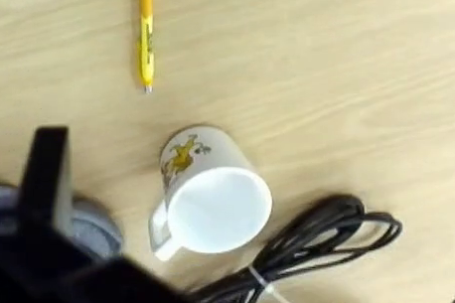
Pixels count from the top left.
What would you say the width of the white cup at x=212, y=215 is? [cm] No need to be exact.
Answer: roughly 9 cm
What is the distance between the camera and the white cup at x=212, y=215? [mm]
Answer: About 665 mm from the camera.
